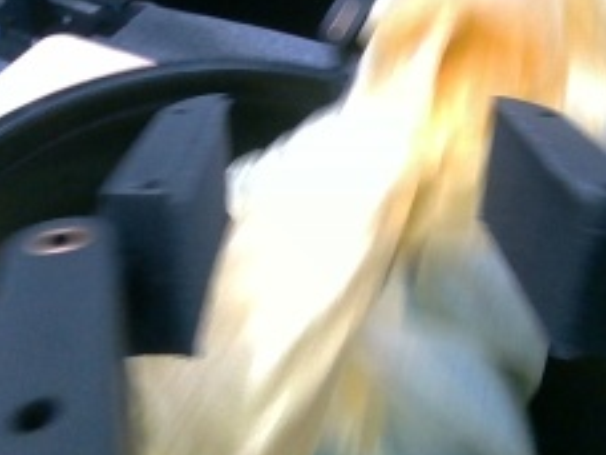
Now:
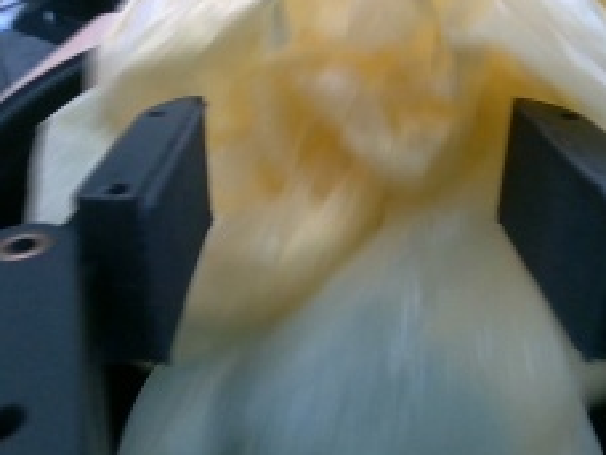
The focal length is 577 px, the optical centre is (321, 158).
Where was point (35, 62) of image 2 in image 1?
out of view
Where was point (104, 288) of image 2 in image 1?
on the gripper
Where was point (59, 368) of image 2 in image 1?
on the gripper
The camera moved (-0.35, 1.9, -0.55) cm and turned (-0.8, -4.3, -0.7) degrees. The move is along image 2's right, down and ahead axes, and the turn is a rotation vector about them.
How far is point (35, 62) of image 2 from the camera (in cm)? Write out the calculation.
In image 1: out of view, so can't triangulate
Depth ≈ 157.2 cm
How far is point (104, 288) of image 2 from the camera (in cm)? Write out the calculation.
In image 1: it moves with the camera, so can't triangulate
Depth ≈ 7.9 cm
